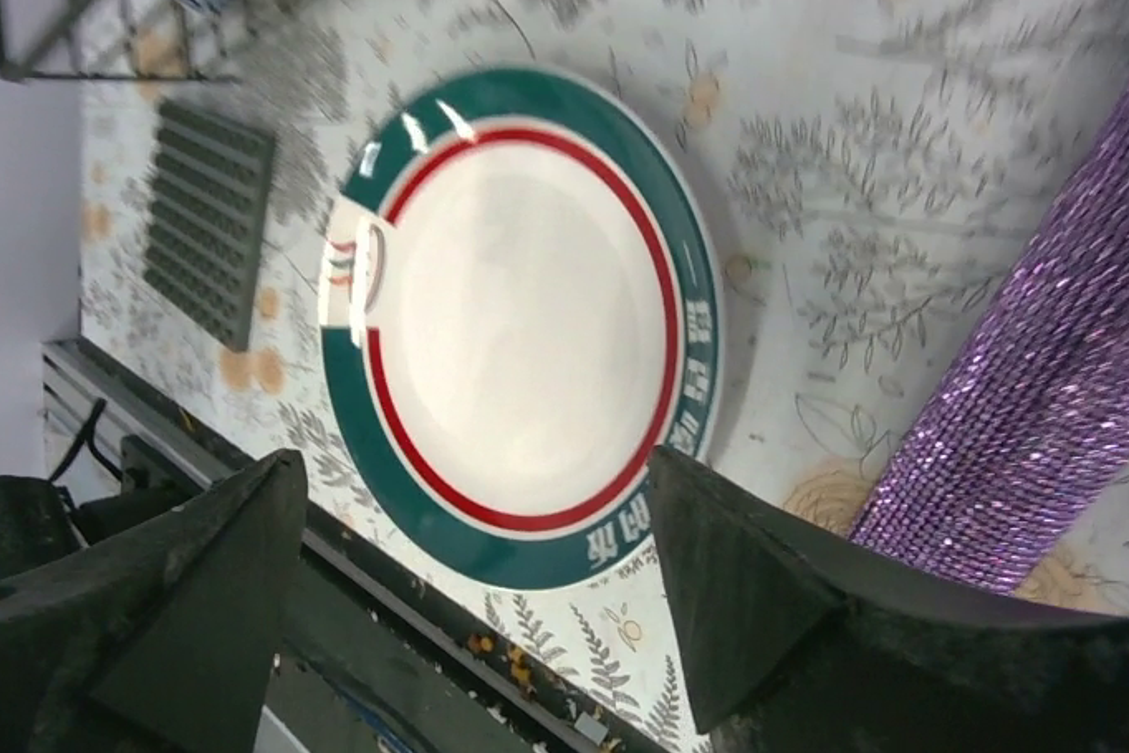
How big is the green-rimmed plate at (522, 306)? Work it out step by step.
True size ≈ 19.3 cm
Edge pixels: (519, 68), (519, 588)
Apparent size = 588 - 68 = 520 px
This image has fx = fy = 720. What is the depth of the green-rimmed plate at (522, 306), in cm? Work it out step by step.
Depth = focal length * true size / apparent size = 720 * 19.3 / 520 = 26.7 cm
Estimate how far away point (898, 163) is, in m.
0.195
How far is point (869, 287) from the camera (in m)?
0.203
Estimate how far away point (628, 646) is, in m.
0.272
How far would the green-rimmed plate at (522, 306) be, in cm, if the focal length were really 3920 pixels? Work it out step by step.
Depth = focal length * true size / apparent size = 3920 * 19.3 / 520 = 145.5 cm
